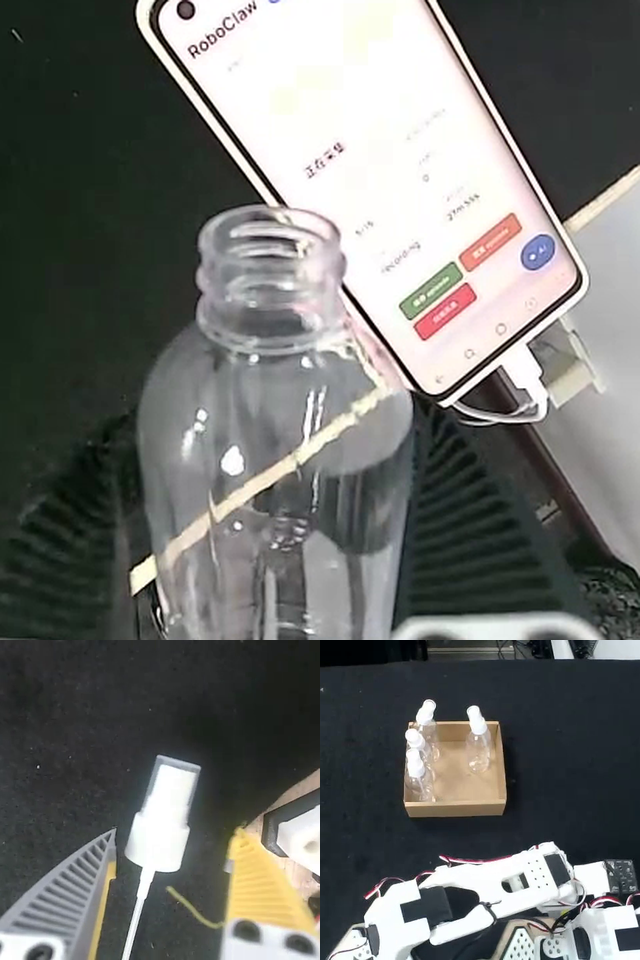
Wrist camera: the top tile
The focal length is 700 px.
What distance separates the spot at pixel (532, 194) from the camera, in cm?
about 23.8 cm
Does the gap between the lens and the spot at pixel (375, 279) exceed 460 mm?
no
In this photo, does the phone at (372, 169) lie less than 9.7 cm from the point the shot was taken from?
no
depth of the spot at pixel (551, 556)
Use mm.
about 92 mm
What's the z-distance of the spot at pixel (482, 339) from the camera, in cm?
about 24.7 cm
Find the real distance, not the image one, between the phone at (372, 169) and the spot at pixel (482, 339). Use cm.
about 7.1 cm
